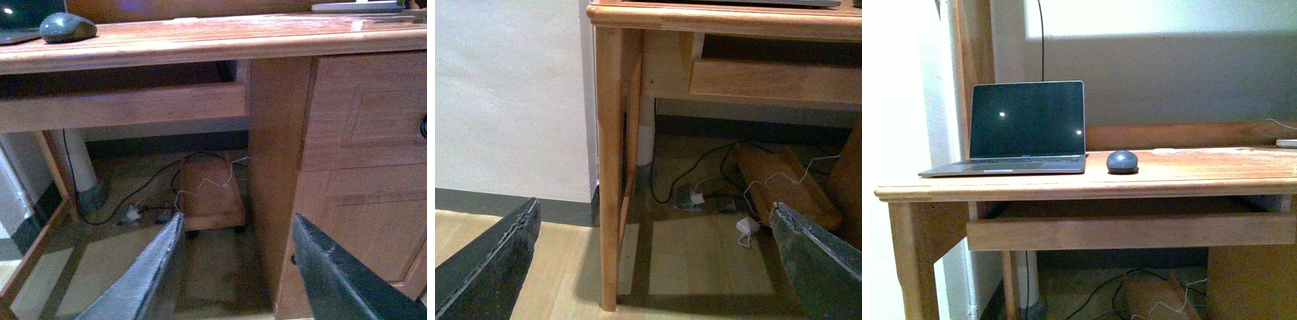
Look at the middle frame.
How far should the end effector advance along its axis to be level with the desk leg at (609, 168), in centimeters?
35.7 cm along the approach axis.
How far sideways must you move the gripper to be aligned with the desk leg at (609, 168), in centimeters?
4.3 cm to the left, approximately.
